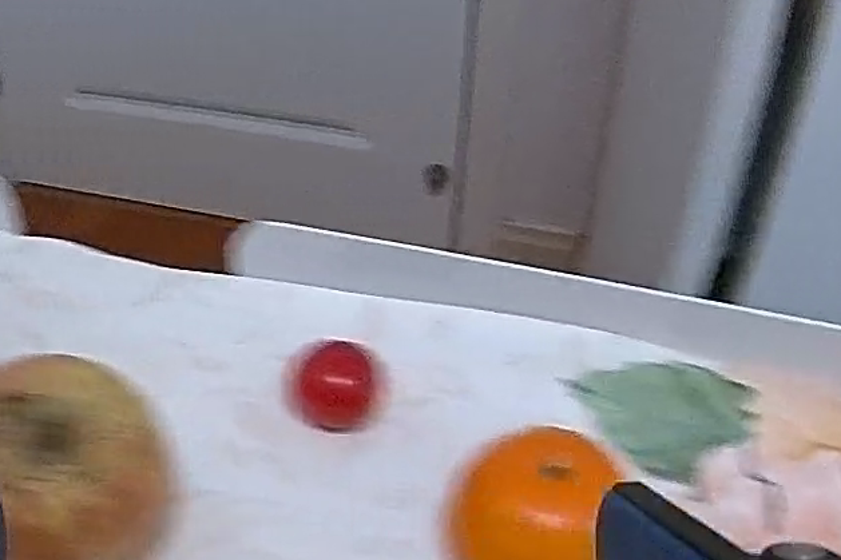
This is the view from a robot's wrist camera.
For the red fruit at pixel (x=336, y=381), the stationary target, which direction must the orange at pixel (x=530, y=496) be moved horizontally in the image?
Options: left | right
left
With the gripper camera view in mind, would the red fruit at pixel (x=336, y=381) be narrower than 10 mm?
Options: No | Yes
No
Considering only the image's vertical axis, to reach the orange at pixel (x=530, y=496), which way does the red fruit at pixel (x=336, y=381) need to move?
Options: up | down
down
